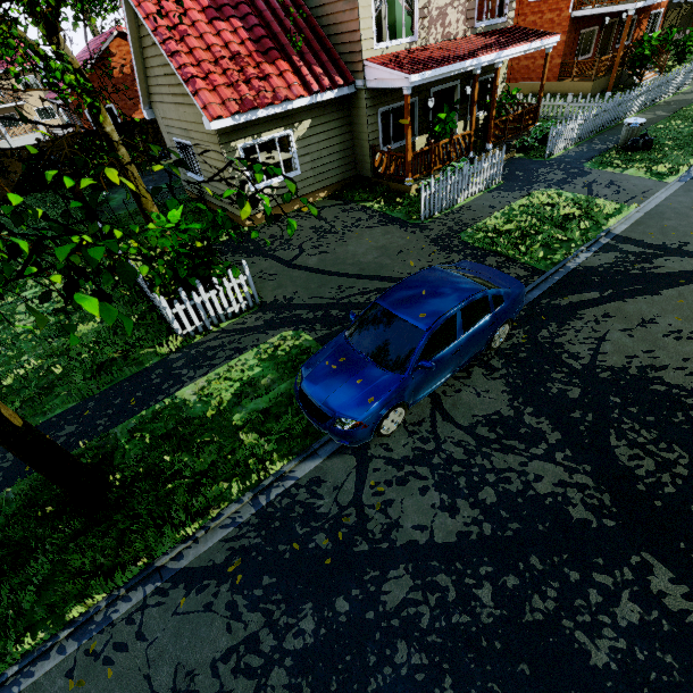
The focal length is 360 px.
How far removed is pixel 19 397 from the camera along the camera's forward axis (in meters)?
7.48

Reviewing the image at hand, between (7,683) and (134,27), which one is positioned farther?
(134,27)

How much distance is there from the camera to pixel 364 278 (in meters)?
9.21

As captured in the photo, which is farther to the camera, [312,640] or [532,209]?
[532,209]

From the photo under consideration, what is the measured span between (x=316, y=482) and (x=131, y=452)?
10.3 ft

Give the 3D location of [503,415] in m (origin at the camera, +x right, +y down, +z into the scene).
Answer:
(2.49, 1.09, 5.78)

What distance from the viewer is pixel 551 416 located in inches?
223

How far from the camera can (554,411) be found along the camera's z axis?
571cm

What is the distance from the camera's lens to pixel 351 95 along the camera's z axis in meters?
12.5

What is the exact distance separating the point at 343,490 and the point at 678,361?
5952 millimetres

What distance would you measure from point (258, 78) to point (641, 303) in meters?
11.5

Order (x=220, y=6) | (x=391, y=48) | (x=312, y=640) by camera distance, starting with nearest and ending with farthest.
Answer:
(x=312, y=640) → (x=220, y=6) → (x=391, y=48)

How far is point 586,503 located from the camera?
15.2ft

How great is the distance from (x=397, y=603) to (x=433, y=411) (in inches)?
110

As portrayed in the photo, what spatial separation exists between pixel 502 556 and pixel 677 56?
3261cm

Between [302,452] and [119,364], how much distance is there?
15.6 ft

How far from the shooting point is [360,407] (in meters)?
5.24

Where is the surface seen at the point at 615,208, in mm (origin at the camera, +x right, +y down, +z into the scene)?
(7754, -3980, 10567)

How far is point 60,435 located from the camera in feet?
21.5

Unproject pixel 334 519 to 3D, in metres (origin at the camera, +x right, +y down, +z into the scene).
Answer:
(-0.16, 2.33, 4.88)

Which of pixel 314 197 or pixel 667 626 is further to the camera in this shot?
pixel 314 197

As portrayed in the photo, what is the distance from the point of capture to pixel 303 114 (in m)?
12.0

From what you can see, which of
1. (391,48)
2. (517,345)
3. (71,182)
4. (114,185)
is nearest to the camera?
(71,182)
